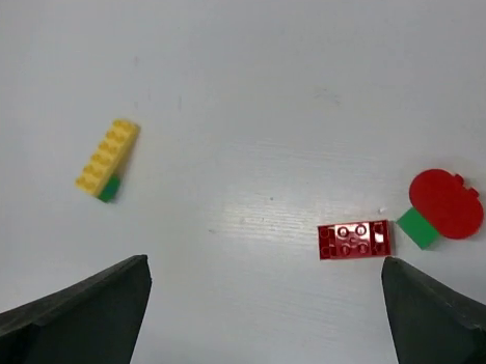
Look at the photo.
Prompt: Would you need to add to the long yellow lego @ (115, 145)'s x-coordinate to reach the centre's x?
Response: yes

Prompt: Imagine a barrier running down the right edge of the frame. Which would be nearer to it sideways, the long yellow lego @ (115, 145) or the red lego @ (361, 239)?
Response: the red lego

Prompt: Assuming the lens faces north, is the green lego @ (106, 196) west or east of the green brick @ (412, 223)?
Response: west

Prompt: Ranking the objects by how close they appear to the image's bottom edge, closest first, does the long yellow lego @ (115, 145) rank above the red lego @ (361, 239)?
Response: no

Prompt: If the gripper visits the green lego @ (106, 196) and then comes home, is the homeward part of the trip rightward as seen from the wrist camera?
Response: yes

Prompt: If a rail moved the gripper sideways until it reached the red lego @ (361, 239), would it carry the gripper right or left in the camera image?
Response: right

